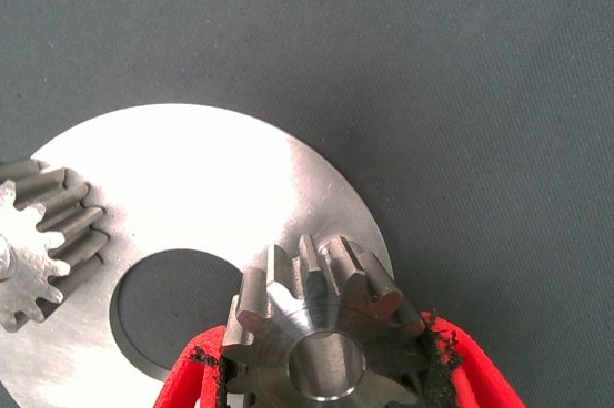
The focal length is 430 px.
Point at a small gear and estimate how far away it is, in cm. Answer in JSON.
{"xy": [11, 243], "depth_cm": 10.2}
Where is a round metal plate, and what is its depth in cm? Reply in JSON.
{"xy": [211, 181], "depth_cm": 12.6}
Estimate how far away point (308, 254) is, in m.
0.092
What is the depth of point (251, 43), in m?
0.123
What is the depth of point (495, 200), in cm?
13.8
